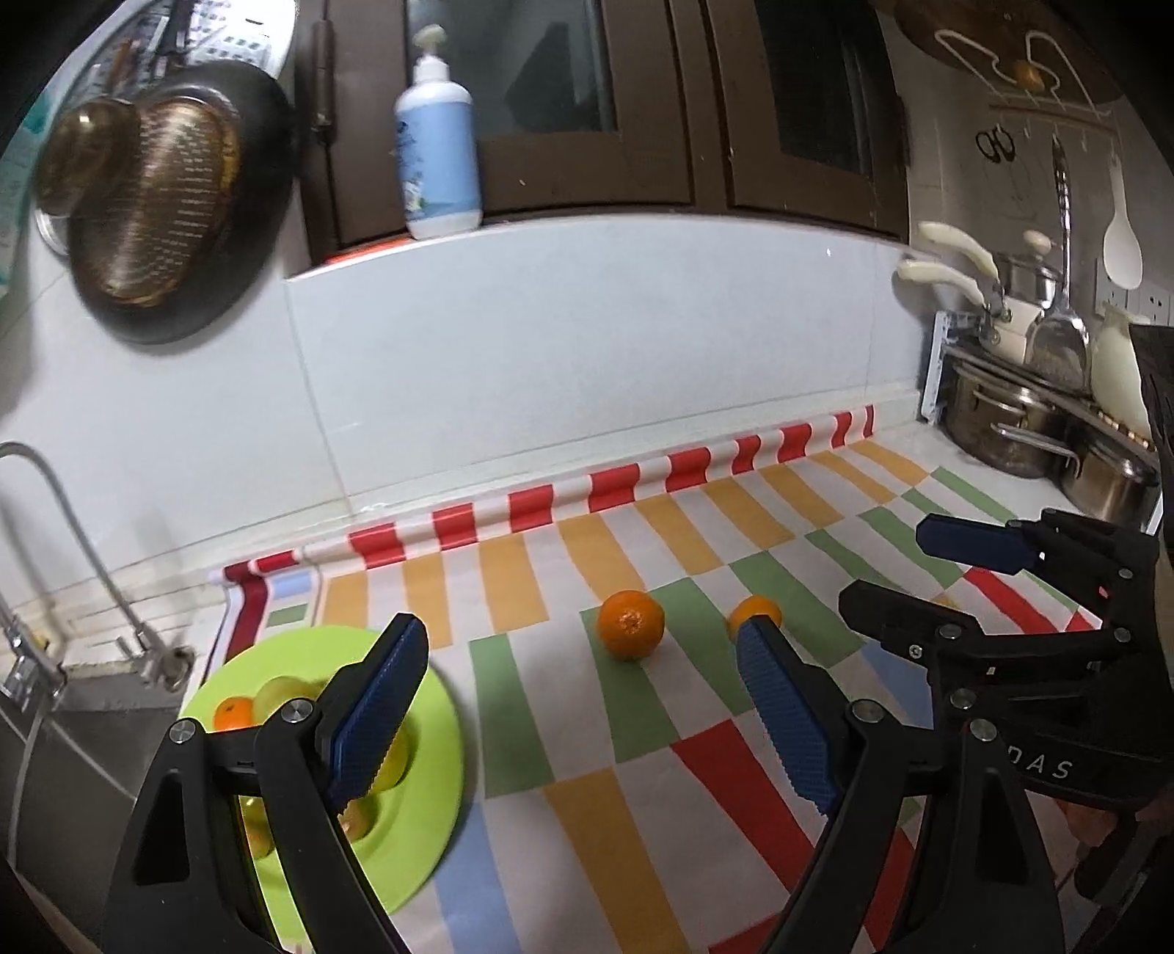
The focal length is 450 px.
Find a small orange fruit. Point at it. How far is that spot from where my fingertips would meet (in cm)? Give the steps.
Where the fingertips would meet: pixel (581, 616), depth ≈ 13.1 cm
Small orange fruit: pixel (629, 624), depth ≈ 25.0 cm
Forward = object depth - fingertip depth = 25.0 - 13.1 = 11.9 cm
Right of the fingertips ≈ 2.8 cm
Down from the fingertips ≈ 3.7 cm
Total distance = √(forward² + right² + down²) = √(11.9² + 2.8² + 3.7²) = 12.8 cm
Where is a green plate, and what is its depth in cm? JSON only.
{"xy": [405, 842], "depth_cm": 15.5}
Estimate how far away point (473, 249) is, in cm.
28.7
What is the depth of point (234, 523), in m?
0.32
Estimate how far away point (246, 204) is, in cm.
18.5
